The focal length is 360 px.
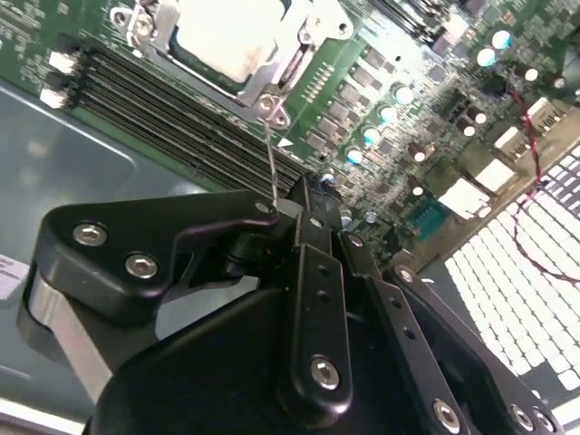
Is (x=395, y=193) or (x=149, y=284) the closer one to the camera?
(x=149, y=284)

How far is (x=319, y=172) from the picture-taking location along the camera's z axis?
0.712ft

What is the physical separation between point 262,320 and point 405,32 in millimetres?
161

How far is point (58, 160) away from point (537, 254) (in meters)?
0.251

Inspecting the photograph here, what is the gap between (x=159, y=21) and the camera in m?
0.170

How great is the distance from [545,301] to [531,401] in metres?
0.080

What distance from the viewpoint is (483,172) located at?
7.23 inches

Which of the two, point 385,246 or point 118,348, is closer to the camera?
point 118,348

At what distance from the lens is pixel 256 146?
20.8cm

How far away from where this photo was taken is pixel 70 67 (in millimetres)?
173

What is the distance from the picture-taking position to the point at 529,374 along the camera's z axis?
0.448 feet

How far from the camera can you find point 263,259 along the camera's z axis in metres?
0.110

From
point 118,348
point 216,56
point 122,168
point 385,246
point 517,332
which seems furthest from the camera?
point 385,246

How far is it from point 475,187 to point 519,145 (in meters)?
0.032

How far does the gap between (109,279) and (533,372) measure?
0.500ft

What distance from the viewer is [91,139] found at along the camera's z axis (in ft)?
0.659

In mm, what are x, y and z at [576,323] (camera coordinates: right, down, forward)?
(106, 40, 131)

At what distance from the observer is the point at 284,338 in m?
0.071

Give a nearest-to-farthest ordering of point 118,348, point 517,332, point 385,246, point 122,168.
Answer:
point 118,348 < point 517,332 < point 122,168 < point 385,246

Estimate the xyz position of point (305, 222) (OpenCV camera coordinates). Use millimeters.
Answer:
(6, 2, 116)

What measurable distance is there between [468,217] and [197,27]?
6.71 inches

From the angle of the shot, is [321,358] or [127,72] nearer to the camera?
[321,358]

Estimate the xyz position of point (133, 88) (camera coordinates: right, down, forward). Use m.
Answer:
(-0.082, -0.068, 0.191)
